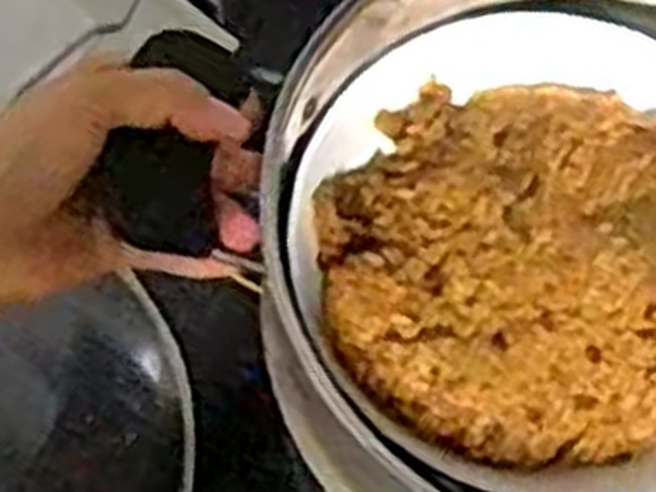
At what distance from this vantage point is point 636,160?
0.51 metres

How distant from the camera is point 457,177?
0.50 m

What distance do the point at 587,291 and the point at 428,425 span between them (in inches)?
3.09

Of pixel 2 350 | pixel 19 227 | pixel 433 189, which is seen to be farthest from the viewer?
pixel 2 350

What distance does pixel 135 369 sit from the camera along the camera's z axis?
851 mm

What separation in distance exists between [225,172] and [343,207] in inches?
1.91

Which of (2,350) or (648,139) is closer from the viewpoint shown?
(648,139)

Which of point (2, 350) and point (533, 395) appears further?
point (2, 350)

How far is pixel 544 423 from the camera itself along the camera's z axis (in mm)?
466

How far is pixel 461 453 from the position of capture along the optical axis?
1.542 feet

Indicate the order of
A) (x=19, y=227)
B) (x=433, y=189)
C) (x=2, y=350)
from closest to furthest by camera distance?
1. (x=19, y=227)
2. (x=433, y=189)
3. (x=2, y=350)

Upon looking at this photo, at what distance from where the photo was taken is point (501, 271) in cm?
48.6

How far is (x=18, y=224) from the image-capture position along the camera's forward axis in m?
0.43

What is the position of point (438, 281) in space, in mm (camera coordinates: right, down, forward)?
(40, 13, 473)

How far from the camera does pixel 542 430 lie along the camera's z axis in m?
0.47

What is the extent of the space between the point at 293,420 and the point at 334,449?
2.0 centimetres

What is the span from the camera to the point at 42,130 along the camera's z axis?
422 mm

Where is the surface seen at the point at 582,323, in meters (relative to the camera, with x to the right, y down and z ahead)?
(0.093, 0.028, 0.481)

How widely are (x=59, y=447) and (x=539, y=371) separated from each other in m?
0.45

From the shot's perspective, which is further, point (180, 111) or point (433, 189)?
point (433, 189)

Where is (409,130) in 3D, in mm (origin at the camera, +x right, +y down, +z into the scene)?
(33, -46, 527)

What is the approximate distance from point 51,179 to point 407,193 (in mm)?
137

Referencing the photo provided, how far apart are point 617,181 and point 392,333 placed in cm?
11.4
